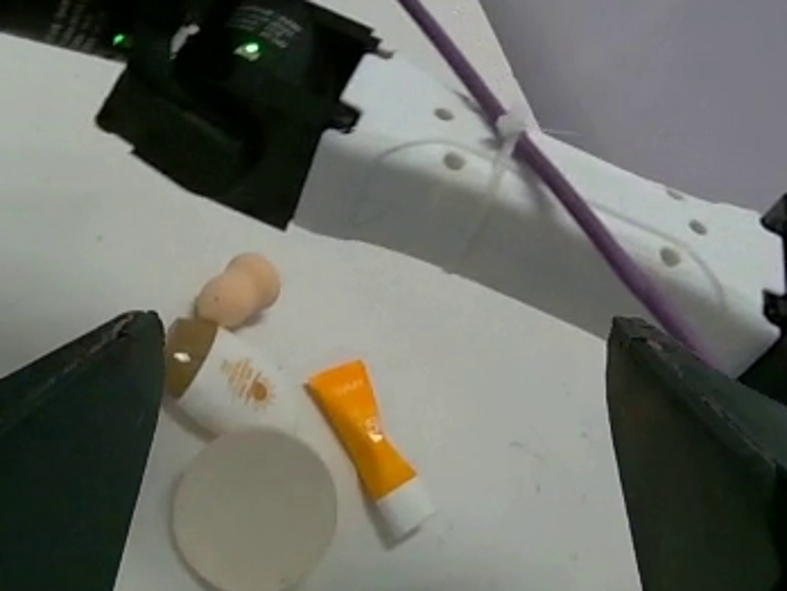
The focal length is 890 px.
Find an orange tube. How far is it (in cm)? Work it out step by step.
Location: (342, 392)
Endpoints: (332, 369), (413, 531)
Span in pixels = √((413 − 332)² + (531 − 369)²) = 181 px
Actual span ≈ 11.5 cm
Depth = focal length × actual span / span in pixels = 890 × 11.5 / 181 = 56.5 cm
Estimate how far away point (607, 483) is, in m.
0.74
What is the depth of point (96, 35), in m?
0.31
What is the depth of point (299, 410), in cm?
57.3
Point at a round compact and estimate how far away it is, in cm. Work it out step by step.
Location: (256, 506)
Endpoints: (196, 572), (314, 453)
Span in pixels = √((314 − 196)² + (572 − 453)²) = 168 px
Actual span ≈ 8.8 cm
Depth = focal length × actual span / span in pixels = 890 × 8.8 / 168 = 46.6 cm
